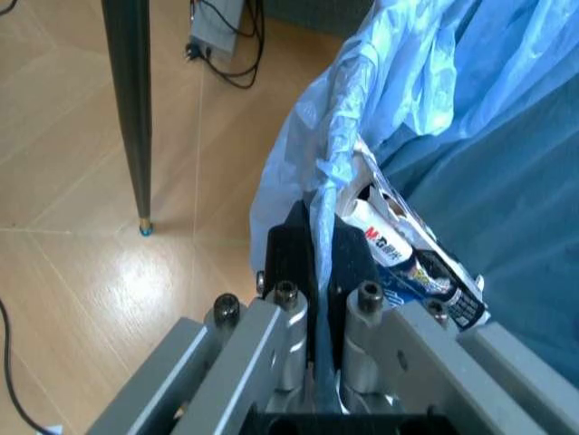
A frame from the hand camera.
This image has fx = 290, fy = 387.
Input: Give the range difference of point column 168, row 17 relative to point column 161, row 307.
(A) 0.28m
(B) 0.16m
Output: B
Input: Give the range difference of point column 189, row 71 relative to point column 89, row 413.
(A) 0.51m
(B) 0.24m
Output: B
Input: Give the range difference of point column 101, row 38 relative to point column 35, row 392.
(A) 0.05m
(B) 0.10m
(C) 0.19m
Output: C
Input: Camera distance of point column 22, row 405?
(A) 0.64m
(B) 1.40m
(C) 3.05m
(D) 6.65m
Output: A
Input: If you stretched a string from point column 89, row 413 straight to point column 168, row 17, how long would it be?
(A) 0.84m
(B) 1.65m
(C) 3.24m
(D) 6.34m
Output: A
